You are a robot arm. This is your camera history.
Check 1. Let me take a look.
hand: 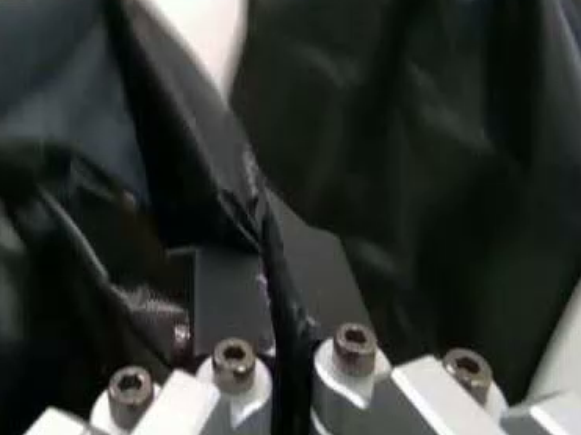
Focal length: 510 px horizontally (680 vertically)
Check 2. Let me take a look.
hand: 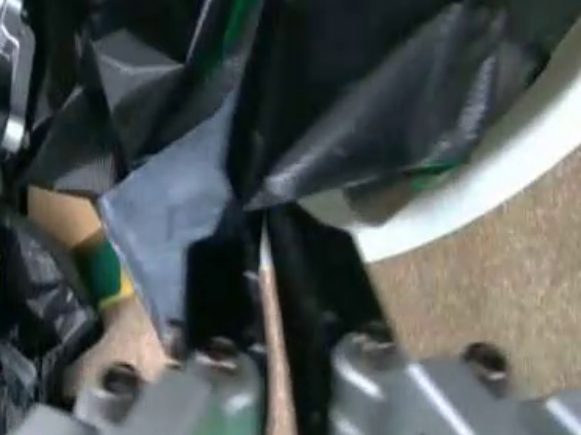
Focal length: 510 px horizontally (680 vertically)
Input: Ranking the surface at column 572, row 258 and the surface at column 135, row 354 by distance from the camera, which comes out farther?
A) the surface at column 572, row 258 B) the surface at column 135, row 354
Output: B)
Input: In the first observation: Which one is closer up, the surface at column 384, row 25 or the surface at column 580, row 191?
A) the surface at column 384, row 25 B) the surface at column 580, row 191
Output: B)
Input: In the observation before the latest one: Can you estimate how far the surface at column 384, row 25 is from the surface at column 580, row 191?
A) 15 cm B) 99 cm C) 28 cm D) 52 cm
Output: A)
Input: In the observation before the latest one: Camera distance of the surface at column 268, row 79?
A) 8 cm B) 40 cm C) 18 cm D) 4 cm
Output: B)
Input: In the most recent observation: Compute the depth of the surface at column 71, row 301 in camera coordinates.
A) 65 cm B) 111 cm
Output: A)
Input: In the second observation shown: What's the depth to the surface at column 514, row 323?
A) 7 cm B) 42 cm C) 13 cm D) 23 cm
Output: B)
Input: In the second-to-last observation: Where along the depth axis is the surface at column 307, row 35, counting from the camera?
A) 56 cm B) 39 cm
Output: B)
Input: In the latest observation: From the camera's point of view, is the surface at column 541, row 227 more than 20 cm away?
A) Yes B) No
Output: A)
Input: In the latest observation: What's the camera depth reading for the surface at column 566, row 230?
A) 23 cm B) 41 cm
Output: B)
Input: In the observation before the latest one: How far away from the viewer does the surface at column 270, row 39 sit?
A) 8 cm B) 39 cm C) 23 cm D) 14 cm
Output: B)
